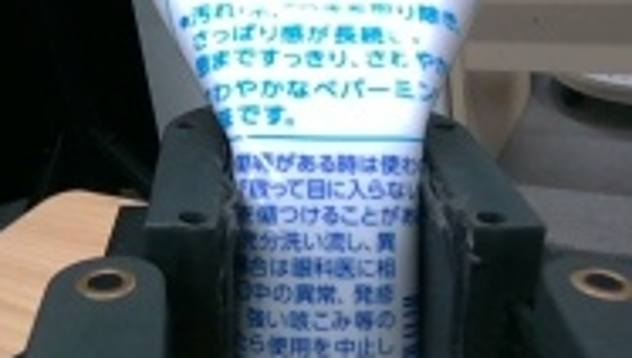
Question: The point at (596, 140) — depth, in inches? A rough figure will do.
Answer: 67

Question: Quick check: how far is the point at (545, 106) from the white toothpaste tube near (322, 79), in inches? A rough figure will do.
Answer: 74

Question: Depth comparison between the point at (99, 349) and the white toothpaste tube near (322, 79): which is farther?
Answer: white toothpaste tube near (322, 79)

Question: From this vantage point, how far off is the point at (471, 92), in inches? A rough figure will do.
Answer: 57

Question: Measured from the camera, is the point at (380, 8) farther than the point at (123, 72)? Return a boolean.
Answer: false

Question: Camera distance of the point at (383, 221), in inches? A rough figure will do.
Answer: 3

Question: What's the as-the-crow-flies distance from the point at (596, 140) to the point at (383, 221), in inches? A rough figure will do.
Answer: 68

